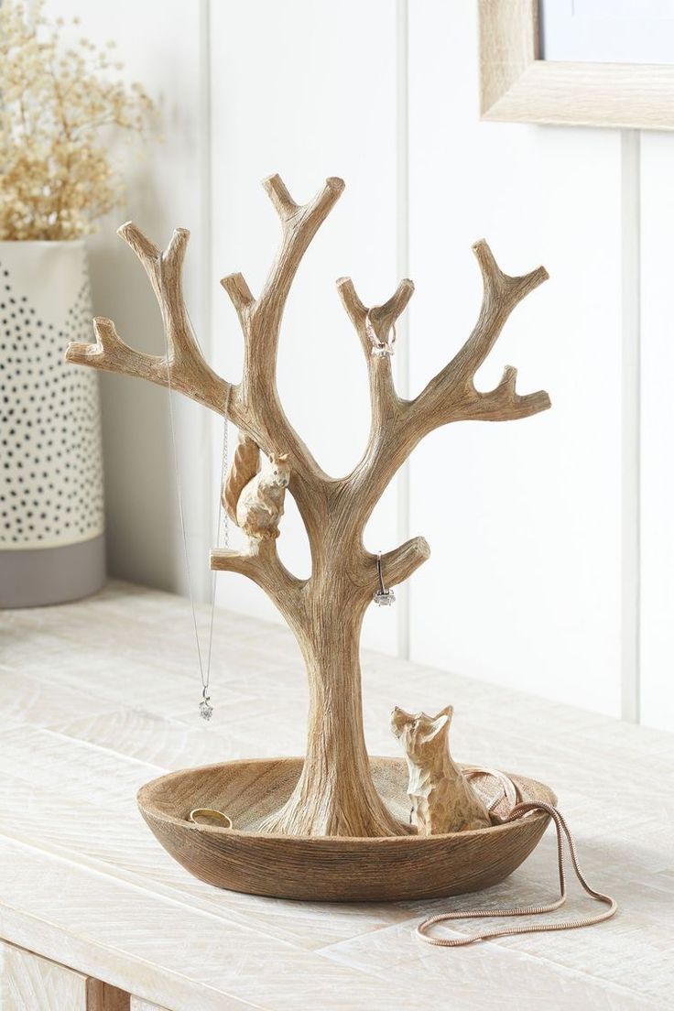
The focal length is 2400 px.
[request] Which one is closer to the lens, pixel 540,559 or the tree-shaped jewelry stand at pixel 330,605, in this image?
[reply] The tree-shaped jewelry stand at pixel 330,605, I think.
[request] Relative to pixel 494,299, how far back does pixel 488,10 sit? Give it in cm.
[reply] Pixel 488,10 is farther by 32.0 centimetres.
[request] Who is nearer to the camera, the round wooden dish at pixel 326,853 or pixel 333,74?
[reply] The round wooden dish at pixel 326,853 is nearer.
